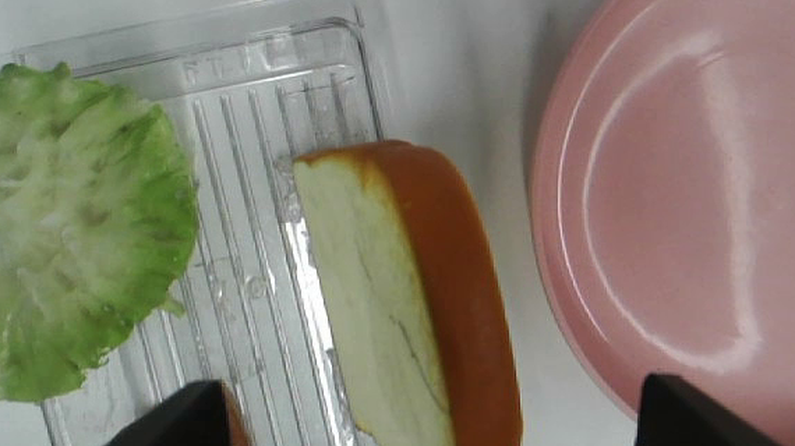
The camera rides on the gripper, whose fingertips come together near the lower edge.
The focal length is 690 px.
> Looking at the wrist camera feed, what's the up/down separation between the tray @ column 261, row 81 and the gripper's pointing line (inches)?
Up: 1.4 in.
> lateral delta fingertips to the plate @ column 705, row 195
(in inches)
Right: 4.4 in.
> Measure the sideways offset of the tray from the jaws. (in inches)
Left: 2.5 in.
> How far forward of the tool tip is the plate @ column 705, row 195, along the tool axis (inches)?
6.4 in.
